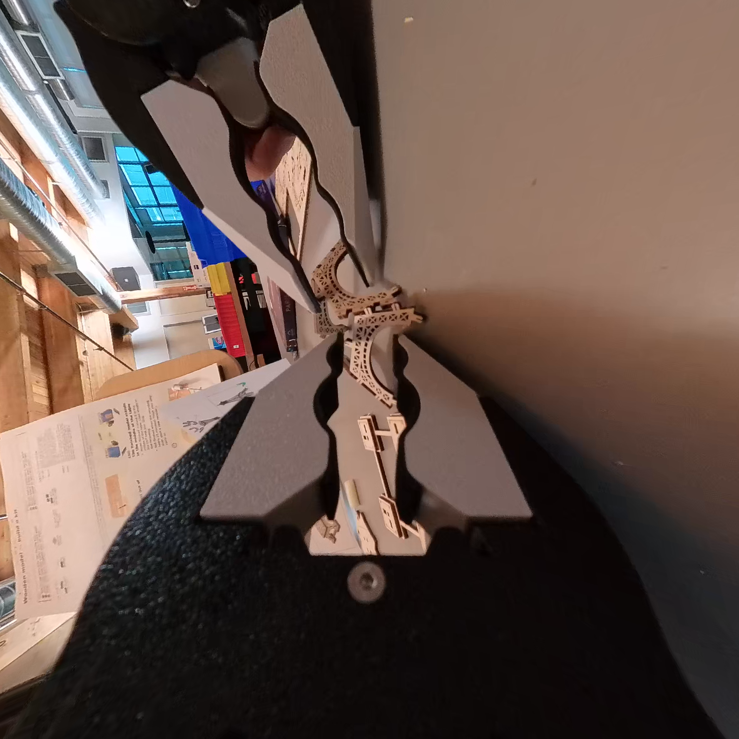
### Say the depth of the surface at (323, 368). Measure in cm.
roughly 10.8 centimetres

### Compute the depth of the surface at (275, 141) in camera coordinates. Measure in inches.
roughly 6.5 inches

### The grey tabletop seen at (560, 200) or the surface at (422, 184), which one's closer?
the grey tabletop seen at (560, 200)

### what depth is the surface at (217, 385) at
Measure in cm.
roughly 35.2 centimetres

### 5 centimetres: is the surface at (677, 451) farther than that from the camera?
yes

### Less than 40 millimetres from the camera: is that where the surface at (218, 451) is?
no

